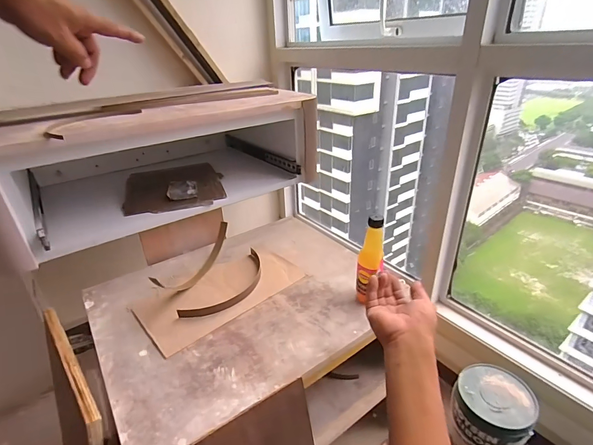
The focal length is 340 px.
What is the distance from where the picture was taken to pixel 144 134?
2.476ft

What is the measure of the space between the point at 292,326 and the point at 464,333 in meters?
0.62

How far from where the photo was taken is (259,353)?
24.43 inches

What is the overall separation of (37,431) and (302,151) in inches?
46.03

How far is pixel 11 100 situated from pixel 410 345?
1254mm

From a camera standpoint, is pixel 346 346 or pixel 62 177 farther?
pixel 62 177

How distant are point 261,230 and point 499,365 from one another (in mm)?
774

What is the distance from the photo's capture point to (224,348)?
63.3cm

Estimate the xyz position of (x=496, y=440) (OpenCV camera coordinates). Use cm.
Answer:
(46.2, 50.4, 78.6)

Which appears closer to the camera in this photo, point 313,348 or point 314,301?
point 313,348

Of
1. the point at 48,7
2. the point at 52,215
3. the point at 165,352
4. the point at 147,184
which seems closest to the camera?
the point at 48,7

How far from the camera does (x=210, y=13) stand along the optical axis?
1202 millimetres

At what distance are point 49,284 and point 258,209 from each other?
32.09 inches

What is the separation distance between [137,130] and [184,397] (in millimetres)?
550

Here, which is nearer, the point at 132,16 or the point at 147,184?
the point at 147,184

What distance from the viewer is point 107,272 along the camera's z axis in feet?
4.14

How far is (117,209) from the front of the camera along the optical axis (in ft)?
2.86

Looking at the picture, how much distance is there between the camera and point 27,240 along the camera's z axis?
672 mm

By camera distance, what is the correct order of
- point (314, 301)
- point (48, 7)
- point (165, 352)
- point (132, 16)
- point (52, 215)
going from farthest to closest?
point (132, 16) > point (52, 215) > point (314, 301) > point (165, 352) > point (48, 7)

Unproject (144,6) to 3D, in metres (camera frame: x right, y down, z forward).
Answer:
(-0.458, -0.649, 1.021)

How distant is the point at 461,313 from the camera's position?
1031mm

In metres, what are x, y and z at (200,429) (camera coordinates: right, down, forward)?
(-0.143, 0.307, 0.504)

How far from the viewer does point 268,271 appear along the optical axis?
0.83 meters
